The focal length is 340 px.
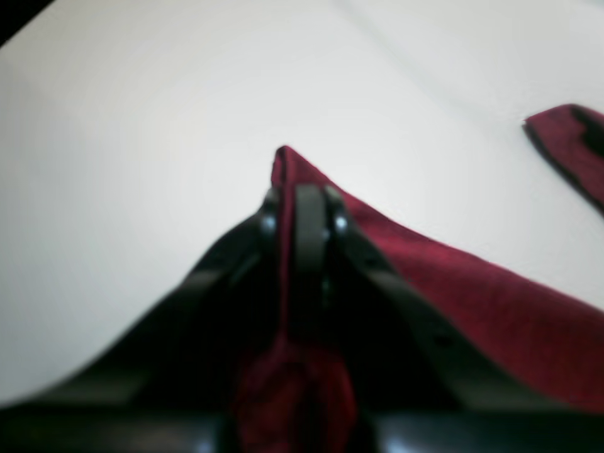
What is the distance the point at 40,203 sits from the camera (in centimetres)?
18.4

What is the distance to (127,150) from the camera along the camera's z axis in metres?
0.203

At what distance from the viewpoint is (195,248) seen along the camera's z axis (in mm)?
172

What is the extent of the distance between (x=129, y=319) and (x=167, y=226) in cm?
5.0

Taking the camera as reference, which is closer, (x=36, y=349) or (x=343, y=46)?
(x=36, y=349)

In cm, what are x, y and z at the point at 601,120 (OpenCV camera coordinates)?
(18.6, -6.6, 21.5)

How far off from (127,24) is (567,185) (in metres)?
0.326

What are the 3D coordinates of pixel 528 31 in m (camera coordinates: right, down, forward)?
(0.173, -0.150, 0.264)

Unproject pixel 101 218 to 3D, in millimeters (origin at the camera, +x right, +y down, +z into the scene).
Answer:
(-107, -4, 180)

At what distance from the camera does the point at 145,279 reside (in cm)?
16.3

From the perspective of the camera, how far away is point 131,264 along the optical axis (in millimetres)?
167

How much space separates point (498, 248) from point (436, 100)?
0.107m

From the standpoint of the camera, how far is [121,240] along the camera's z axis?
17.3 centimetres

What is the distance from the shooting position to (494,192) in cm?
19.3

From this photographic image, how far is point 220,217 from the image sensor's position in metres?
0.181

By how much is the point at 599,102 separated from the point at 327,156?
0.188 m

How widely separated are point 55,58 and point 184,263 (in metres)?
0.202

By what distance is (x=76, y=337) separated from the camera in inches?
5.89

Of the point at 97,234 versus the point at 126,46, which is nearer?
the point at 97,234

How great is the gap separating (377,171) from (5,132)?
232mm

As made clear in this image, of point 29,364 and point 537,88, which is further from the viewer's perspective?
point 537,88
